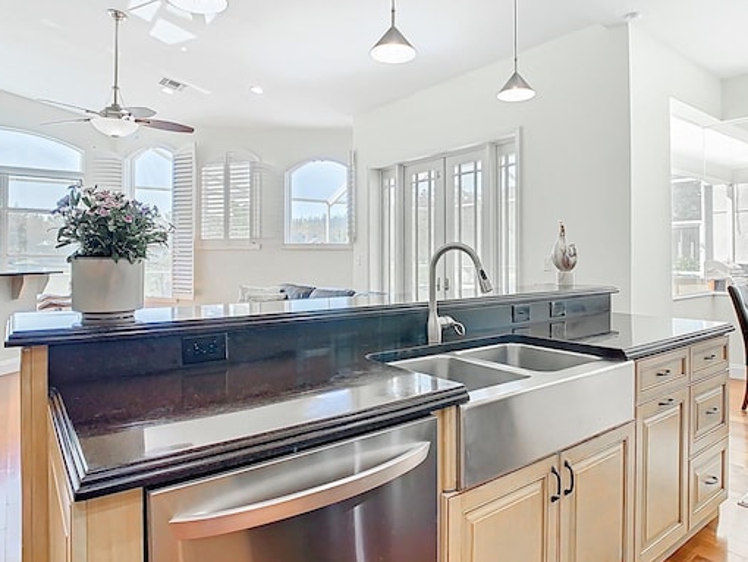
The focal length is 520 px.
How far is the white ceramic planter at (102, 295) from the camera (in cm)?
139.7
